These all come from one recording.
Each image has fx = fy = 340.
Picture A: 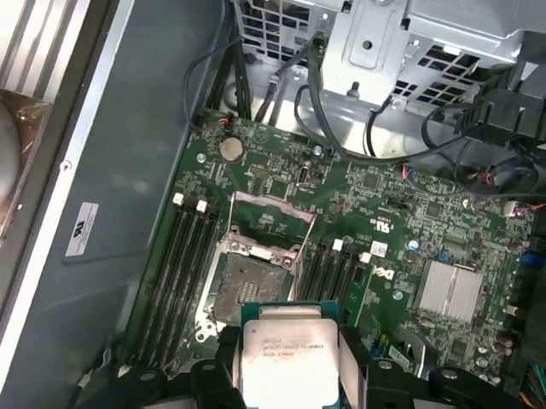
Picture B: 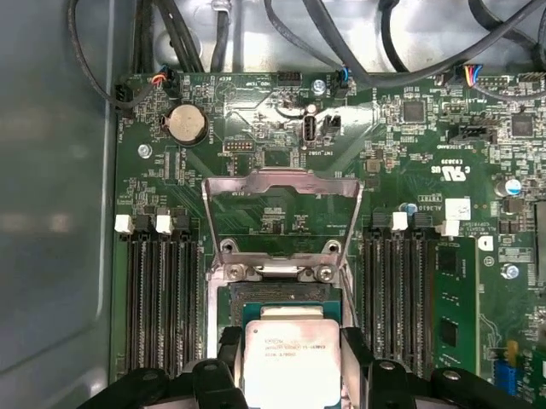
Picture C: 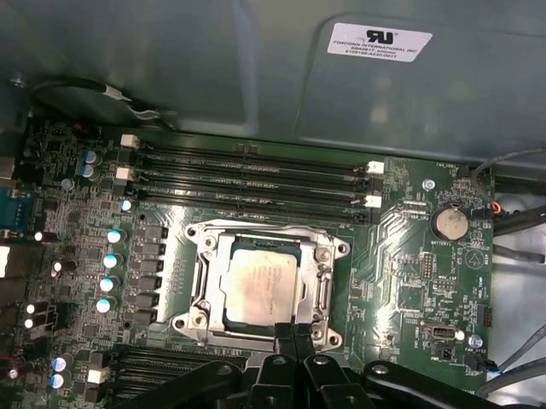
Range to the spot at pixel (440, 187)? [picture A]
The depth is 289 mm.
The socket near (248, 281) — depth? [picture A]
It's roughly 284 mm from the lens.
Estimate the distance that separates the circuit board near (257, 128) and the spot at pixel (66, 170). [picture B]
Estimated: 94 mm.
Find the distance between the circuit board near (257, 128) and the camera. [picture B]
About 184 mm.
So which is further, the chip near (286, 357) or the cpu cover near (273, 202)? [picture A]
The cpu cover, I'd say.
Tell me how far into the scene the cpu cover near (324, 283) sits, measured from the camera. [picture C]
About 203 mm from the camera.
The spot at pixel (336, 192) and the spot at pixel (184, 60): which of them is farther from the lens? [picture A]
Farther: the spot at pixel (336, 192)
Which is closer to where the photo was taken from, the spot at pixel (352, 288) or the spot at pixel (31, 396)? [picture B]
That's the spot at pixel (31, 396).
